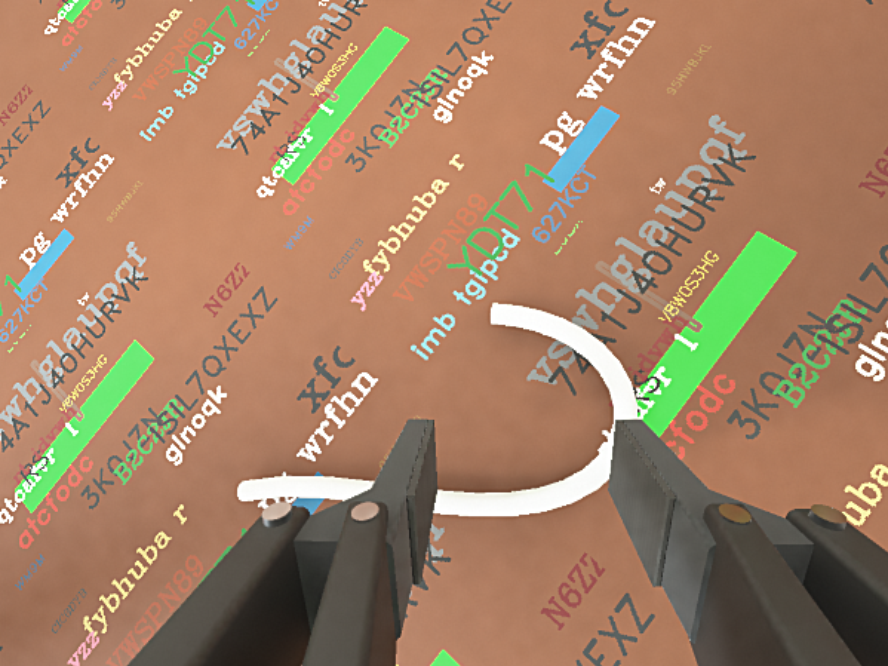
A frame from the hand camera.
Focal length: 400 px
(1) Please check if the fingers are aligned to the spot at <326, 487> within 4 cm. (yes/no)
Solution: No.
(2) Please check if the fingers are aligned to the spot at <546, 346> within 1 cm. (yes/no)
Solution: No.
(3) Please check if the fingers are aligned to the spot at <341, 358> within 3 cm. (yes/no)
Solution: No.
